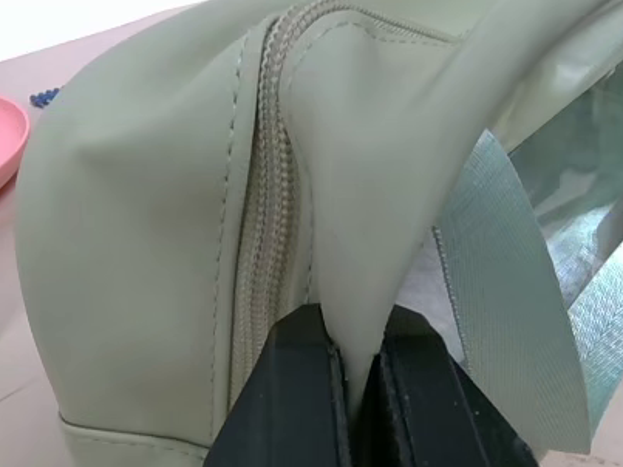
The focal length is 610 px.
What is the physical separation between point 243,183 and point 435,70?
32mm

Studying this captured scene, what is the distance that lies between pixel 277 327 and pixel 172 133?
3.7 cm

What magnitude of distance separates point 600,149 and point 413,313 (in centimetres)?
11.5

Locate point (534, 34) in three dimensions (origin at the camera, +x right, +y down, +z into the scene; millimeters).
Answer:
(30, -27, 87)

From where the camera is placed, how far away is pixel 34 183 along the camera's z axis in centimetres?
11.6

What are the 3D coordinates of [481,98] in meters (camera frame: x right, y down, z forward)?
(0.022, -0.018, 0.082)

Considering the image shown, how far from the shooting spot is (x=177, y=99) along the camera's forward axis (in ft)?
0.324

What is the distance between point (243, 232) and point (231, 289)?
1.1cm

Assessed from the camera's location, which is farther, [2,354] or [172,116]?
[2,354]

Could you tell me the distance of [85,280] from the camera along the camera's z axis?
115 mm

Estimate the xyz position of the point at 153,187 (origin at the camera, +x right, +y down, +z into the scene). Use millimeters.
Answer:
(-26, -8, 102)

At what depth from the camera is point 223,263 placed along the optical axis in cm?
10.2

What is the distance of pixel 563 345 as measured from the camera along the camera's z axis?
116mm

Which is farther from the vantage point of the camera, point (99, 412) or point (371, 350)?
point (99, 412)

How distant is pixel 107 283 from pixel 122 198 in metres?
0.018

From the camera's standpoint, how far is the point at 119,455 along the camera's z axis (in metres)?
0.129

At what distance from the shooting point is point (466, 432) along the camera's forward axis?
6.4cm

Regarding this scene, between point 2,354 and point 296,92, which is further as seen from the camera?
point 2,354

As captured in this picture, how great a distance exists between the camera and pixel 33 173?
11.6 centimetres

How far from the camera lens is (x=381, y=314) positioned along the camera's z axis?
0.252 feet

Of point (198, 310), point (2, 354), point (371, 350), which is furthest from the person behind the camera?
point (2, 354)

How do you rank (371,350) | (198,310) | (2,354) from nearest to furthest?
1. (371,350)
2. (198,310)
3. (2,354)
